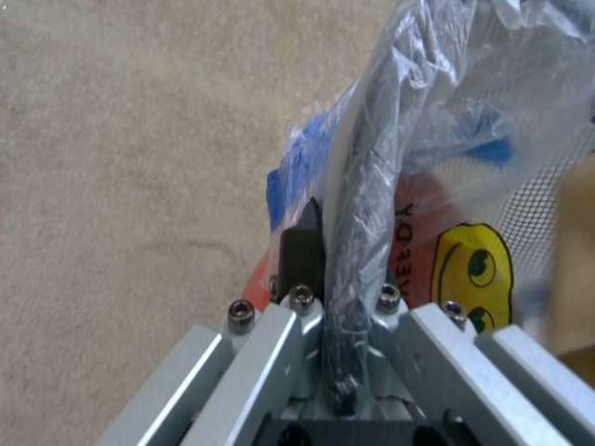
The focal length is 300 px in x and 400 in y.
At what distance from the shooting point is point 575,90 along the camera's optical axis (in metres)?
0.137

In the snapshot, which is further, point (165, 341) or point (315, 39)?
point (315, 39)

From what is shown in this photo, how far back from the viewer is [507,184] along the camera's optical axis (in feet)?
0.579

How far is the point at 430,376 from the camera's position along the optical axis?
0.079m

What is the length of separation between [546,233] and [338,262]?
0.159 metres

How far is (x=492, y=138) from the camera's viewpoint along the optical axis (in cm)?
15.5

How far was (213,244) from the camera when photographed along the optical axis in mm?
411

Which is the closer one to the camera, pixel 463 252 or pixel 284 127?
pixel 463 252

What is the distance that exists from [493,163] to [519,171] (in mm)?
15

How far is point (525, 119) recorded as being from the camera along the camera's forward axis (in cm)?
14.8

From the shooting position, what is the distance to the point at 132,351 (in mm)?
333

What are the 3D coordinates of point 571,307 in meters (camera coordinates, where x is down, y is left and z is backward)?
(0.038, -0.161, -0.177)

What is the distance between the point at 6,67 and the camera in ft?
1.146

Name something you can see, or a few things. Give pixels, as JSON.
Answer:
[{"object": "clear plastic bag", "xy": [471, 93]}]

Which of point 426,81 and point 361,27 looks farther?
point 361,27

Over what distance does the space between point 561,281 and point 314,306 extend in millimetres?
173

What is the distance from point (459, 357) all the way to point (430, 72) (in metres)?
0.072

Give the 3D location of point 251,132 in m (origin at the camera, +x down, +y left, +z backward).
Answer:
(-0.109, 0.076, -0.494)
